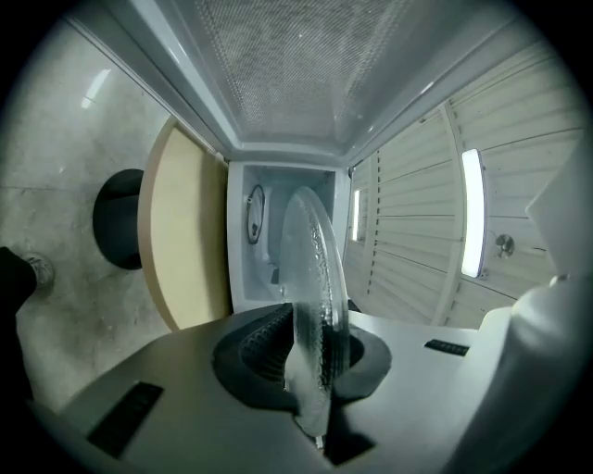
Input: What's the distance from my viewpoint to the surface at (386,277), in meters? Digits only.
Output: 2.661
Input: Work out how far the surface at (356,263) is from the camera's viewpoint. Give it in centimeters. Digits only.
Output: 397.3
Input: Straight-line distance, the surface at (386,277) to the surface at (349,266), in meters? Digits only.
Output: 1.749
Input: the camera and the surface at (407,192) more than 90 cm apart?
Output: yep
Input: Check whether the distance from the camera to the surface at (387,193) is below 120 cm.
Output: nope
